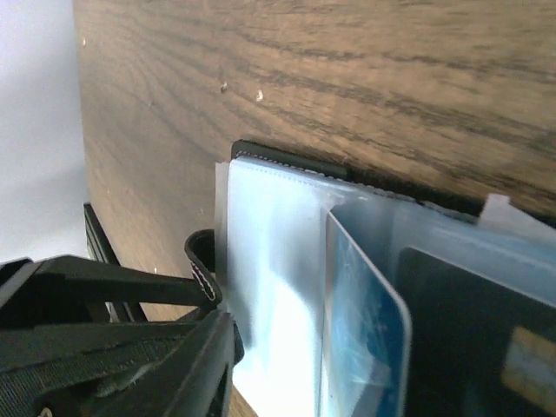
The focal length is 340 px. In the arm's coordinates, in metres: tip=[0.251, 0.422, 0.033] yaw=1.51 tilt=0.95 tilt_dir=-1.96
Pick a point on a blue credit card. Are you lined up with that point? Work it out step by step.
Blue credit card: pixel (365, 322)
Spot straight below the gripper: (309, 319)
Error right in the image ~ 0.026 m
Error up in the image ~ 0.014 m
Image right, in the arm's axes = (cos(yaw), sin(yaw)) = (cos(1.51), sin(1.51)) = (0.061, 0.998)
Image up, in the arm's axes = (-sin(yaw), cos(yaw)) = (-0.998, 0.061)
Move = error right * image right + error up * image up = 0.026 * (0.061, 0.998) + 0.014 * (-0.998, 0.061) = (-0.012, 0.027) m
Goal = tip + move = (0.251, 0.422) + (-0.012, 0.027) = (0.239, 0.449) m
Length of the move = sqrt((-0.012)**2 + 0.027**2) = 0.030 m
Lined up (within 0.02 m)? 0.030 >= 0.02, so no
